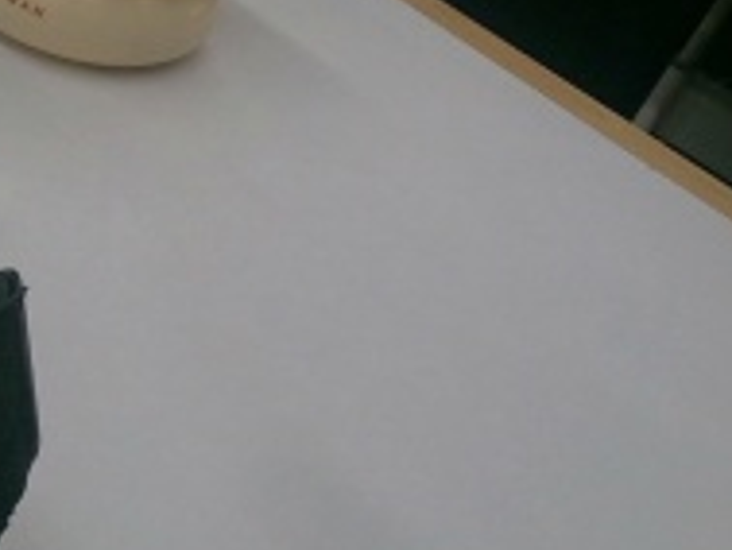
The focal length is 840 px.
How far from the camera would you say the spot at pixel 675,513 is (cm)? 24.2 cm
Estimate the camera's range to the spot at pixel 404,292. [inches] 10.7 in
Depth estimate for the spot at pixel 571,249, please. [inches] 13.1 in
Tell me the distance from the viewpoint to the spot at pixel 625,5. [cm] 159.2 cm
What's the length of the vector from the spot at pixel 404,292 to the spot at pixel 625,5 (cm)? 149.3 cm
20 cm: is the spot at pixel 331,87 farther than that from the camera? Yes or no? Yes
